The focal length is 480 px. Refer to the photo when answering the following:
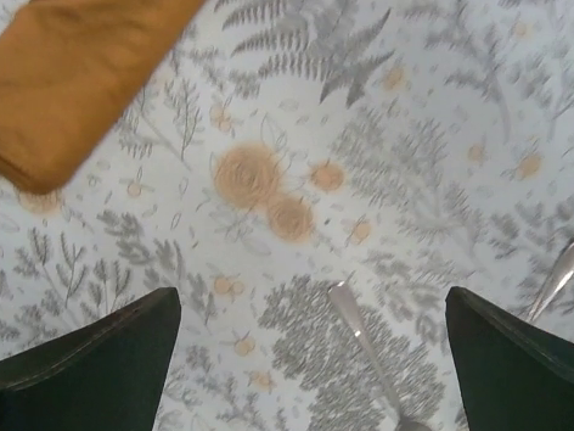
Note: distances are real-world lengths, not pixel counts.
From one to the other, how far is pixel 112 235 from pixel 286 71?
0.540 ft

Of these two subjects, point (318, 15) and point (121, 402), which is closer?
point (121, 402)

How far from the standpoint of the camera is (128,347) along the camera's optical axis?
4.37 inches

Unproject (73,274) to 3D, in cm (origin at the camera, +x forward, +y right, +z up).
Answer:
(33.9, -14.8, -4.1)

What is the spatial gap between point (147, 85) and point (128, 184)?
0.068m

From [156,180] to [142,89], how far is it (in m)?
0.061

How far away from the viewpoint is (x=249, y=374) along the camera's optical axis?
0.345 m

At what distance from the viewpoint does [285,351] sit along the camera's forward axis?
344 millimetres

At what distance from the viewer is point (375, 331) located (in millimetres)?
344

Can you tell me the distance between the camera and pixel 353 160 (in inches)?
13.16

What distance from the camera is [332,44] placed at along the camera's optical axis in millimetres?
328

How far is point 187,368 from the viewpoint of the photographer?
34.5 centimetres

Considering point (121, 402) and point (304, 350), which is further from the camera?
point (304, 350)

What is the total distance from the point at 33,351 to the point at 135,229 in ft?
0.814

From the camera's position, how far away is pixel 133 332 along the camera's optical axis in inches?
4.47

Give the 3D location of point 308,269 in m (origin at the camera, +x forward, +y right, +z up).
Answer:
(0.340, 0.015, -0.039)

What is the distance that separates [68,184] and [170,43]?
118 mm

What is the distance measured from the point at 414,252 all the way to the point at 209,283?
0.484 feet

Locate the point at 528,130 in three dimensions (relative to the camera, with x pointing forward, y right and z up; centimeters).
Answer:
(33.3, 17.3, 6.1)

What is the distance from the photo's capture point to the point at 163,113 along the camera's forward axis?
0.331m

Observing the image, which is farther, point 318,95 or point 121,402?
point 318,95
